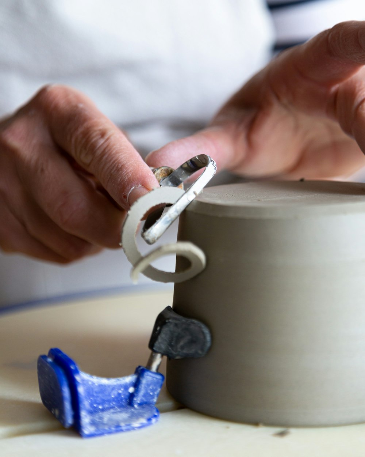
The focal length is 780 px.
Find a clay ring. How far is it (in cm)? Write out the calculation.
Location: (162, 250)
Opposite edges: (140, 197), (176, 282)
Size in pixels = √((176 − 140)² + (282 − 197)²) = 92 px
True size ≈ 3.7 cm
Depth = focal length × true size / size in pixels = 780 × 3.7 / 92 = 31.4 cm
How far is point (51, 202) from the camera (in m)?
0.416
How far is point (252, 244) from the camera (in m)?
0.312
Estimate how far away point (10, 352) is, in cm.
39.6
